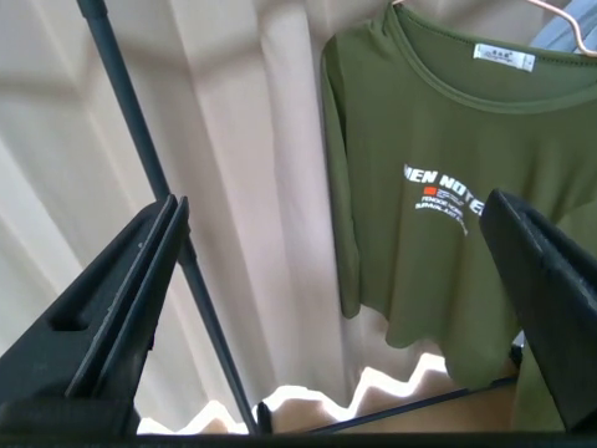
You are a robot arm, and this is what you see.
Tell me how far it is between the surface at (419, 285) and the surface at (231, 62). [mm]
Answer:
455 millimeters
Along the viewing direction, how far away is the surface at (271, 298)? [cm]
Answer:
93.4 centimeters
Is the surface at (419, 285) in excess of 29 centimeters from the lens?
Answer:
yep
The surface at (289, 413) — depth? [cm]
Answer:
113.9 centimeters
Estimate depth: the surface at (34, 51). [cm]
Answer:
54.4 centimeters
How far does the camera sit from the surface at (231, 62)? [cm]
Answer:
60.3 centimeters
